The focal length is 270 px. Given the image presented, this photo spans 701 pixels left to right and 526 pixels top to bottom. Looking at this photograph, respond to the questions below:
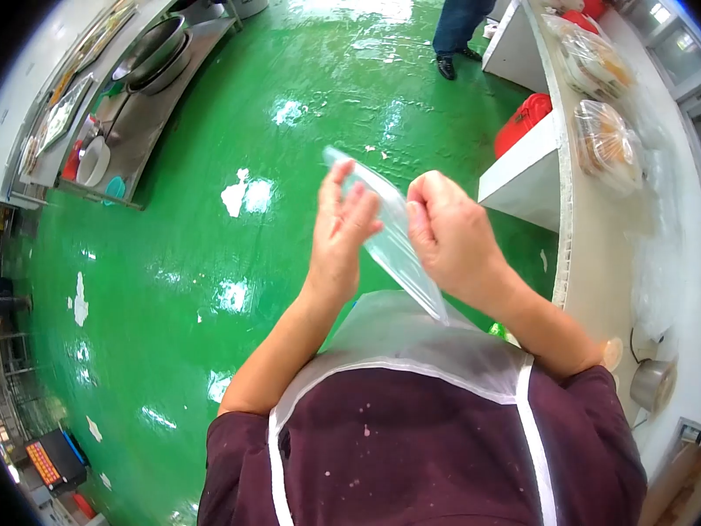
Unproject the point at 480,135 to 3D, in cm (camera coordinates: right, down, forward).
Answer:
(85.5, -86.9, 150.8)

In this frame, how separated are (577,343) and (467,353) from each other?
0.123 m

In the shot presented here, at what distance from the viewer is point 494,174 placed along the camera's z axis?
1.107 m

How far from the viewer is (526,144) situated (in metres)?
0.793

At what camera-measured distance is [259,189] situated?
4.660 ft

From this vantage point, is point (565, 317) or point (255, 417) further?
point (255, 417)

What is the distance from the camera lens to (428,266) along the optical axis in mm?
199

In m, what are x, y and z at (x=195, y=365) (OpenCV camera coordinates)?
(-0.974, 0.616, 1.380)

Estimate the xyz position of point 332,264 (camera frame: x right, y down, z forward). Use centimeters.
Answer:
(-1.4, 0.1, 21.5)

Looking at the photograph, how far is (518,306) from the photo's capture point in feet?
0.616

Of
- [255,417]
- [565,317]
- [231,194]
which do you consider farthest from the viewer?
[231,194]

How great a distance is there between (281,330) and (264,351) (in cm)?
3.8

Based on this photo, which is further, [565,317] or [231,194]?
[231,194]

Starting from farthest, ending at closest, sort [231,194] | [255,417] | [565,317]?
[231,194] > [255,417] > [565,317]

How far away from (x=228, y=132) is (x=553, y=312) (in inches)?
73.08

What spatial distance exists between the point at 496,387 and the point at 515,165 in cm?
104.2

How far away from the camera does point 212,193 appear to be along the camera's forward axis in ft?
4.776

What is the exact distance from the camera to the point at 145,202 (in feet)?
4.816

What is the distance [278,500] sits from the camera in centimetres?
12.5

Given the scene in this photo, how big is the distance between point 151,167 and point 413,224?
1.981 metres

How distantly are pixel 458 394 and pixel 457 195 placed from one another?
153 millimetres

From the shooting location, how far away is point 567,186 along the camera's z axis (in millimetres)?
546
